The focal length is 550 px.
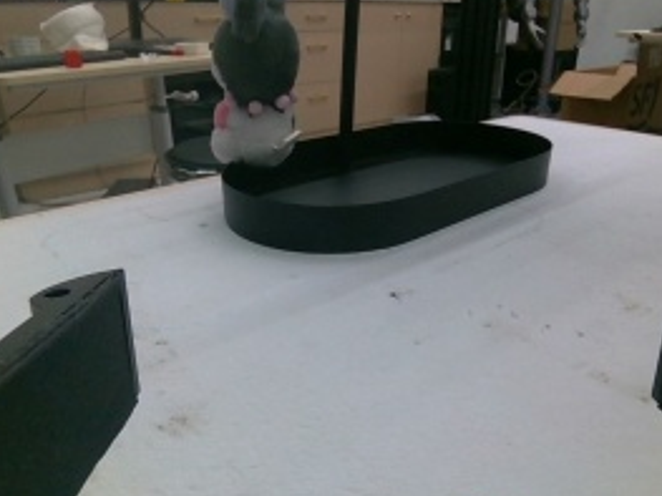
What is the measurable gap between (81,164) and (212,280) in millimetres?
1675

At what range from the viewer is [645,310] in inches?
10.30

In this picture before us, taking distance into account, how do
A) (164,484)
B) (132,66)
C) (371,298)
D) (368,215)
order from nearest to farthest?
(164,484) < (371,298) < (368,215) < (132,66)

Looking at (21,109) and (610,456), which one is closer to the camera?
(610,456)

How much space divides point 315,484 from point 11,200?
1768mm

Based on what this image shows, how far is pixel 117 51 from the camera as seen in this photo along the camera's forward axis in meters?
1.601

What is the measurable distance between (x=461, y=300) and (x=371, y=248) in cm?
7.3

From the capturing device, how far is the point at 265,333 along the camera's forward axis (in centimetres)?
24.6

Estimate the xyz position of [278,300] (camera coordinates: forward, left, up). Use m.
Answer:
(0.275, 0.026, -0.027)

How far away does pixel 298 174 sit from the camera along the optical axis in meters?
0.446

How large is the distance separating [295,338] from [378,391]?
0.167 ft

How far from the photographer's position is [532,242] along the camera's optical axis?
340mm

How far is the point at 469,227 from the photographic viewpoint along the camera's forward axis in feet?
1.194

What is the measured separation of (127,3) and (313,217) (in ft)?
6.583

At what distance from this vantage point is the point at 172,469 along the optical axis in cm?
17.3

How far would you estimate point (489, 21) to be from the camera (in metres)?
2.012

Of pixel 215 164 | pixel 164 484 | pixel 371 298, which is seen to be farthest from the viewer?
pixel 215 164

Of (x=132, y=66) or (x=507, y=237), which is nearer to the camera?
(x=507, y=237)

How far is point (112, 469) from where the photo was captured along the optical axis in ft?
0.569

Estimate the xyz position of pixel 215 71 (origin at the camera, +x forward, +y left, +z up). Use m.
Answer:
(0.365, 0.076, 0.116)

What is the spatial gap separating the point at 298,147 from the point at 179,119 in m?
2.010

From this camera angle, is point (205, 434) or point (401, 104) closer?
point (205, 434)

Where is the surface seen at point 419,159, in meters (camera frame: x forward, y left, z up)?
(0.520, -0.084, 0.083)
